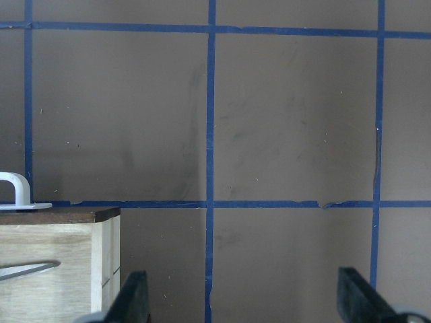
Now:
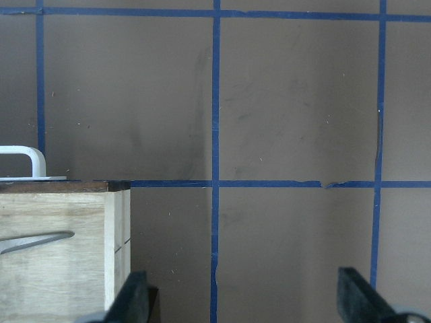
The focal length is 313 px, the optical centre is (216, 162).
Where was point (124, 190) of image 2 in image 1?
[114, 217]
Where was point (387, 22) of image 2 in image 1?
[385, 39]
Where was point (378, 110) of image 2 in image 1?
[377, 128]
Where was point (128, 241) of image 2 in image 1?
[117, 271]
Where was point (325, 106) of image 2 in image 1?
[323, 124]
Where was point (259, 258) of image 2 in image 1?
[255, 281]
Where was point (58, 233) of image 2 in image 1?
[43, 263]
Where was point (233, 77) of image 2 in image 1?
[228, 95]
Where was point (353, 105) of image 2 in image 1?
[351, 124]
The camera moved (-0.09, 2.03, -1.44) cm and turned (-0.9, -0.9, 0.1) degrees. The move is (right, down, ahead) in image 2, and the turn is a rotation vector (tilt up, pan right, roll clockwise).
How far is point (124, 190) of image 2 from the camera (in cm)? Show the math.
Match in image 1: (114, 217)
Lens distortion: small
Without the rotation = (114, 217) rotated by (0.9, 0.9, -0.1) degrees = (120, 212)
Disparity in y = 212 - 190 = 22 px
Pixels from centre = 212 - 162 = 50 px
Depth = (focal length * move down - pixels from centre * move ahead) / disparity = (313 * 2.03 - 50 * (-1.44)) / 22 = (635.39 - (-72)) / 22 = 707.39 / 22 = 32.2 cm
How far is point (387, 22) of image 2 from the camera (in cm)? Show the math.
Match in image 1: (385, 39)
Lens distortion: small
Without the rotation = (385, 39) rotated by (0.9, 0.9, -0.1) degrees = (392, 32)
Disparity in y = 32 - 22 = 10 px
Pixels from centre = 32 - 162 = -130 px
Depth = (focal length * move down - pixels from centre * move ahead) / disparity = (313 * 2.03 - (-130) * (-1.44)) / 10 = (635.39 - 187.2) / 10 = 448.19 / 10 = 44.8 cm
